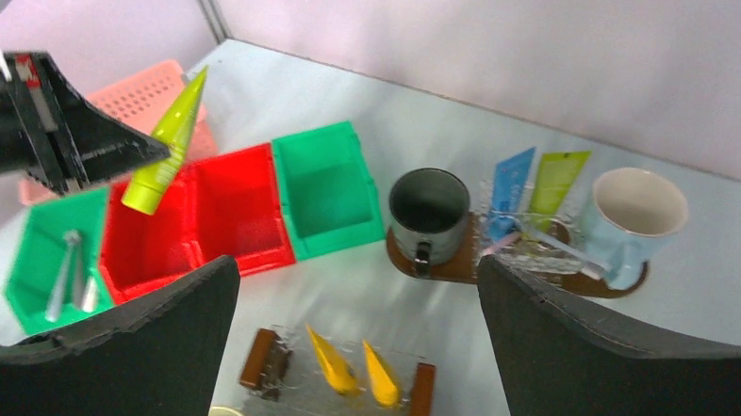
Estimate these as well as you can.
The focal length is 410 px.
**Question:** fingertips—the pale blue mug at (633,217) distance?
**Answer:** About 38.7 centimeters.

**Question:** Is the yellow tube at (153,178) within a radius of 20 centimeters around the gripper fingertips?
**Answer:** No.

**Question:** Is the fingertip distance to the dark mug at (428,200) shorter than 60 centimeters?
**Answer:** Yes.

